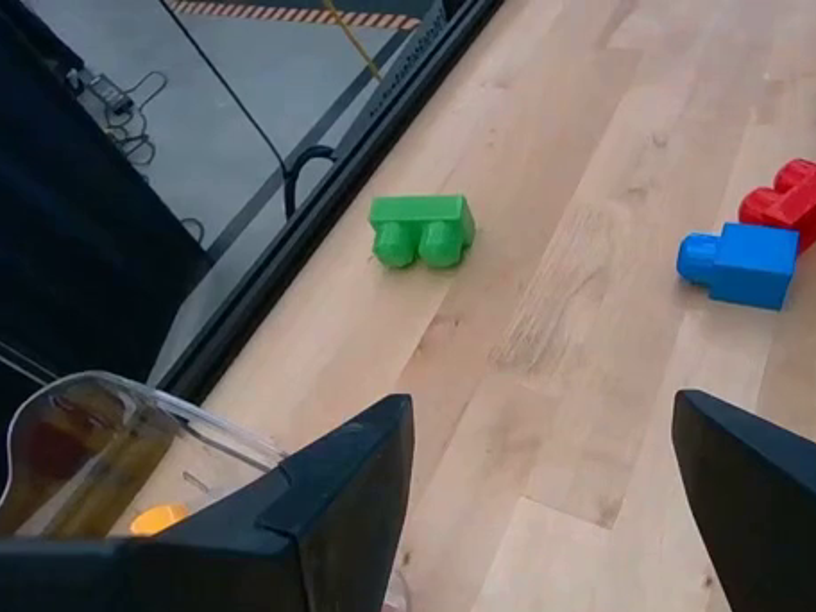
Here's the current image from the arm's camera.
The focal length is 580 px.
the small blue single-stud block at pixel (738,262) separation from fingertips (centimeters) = 23.6
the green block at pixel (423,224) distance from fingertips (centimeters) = 28.2
